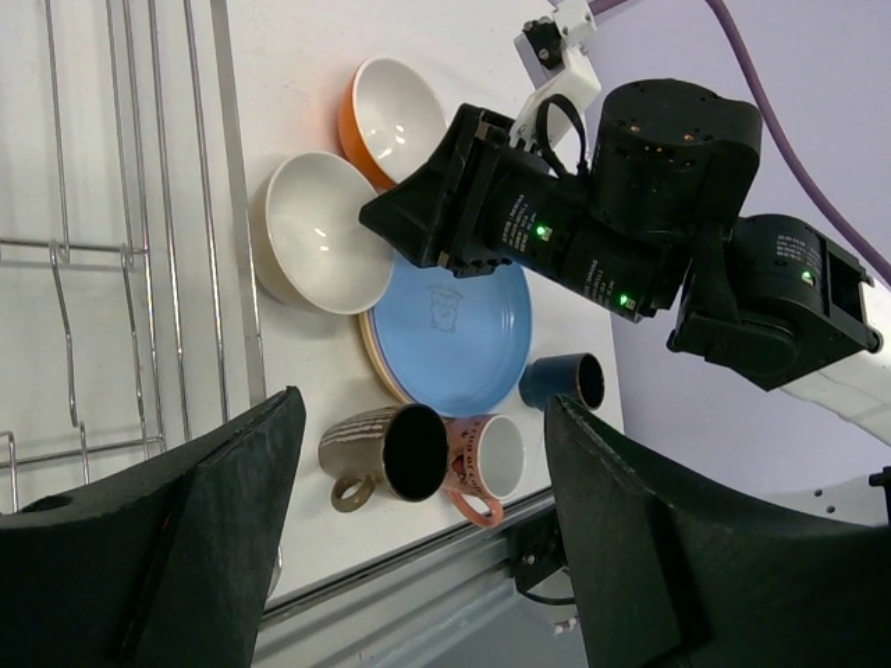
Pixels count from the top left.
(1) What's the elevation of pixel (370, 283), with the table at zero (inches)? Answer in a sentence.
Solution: Pixel (370, 283) is 1.9 in above the table.
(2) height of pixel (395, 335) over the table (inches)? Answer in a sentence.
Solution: Pixel (395, 335) is 0.7 in above the table.
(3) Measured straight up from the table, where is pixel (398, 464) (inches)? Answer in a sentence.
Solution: Relative to the table, the height of pixel (398, 464) is 2.1 in.
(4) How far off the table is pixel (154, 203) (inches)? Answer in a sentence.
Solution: Relative to the table, the height of pixel (154, 203) is 0.0 in.
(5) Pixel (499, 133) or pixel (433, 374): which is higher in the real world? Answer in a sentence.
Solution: The one that's higher is pixel (499, 133).
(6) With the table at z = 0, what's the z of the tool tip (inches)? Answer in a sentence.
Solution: The fingertips are 9.9 in off the table.
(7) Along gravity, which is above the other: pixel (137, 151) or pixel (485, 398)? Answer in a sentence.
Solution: Of pixel (137, 151) and pixel (485, 398), pixel (485, 398) is higher.
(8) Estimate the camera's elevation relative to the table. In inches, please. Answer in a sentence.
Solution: The camera is 14.0 in above the table.
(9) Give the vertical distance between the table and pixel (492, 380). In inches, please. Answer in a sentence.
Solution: Measured up from the table, pixel (492, 380) is at 1.3 in.
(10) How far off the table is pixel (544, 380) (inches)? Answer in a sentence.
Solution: Relative to the table, the height of pixel (544, 380) is 1.4 in.
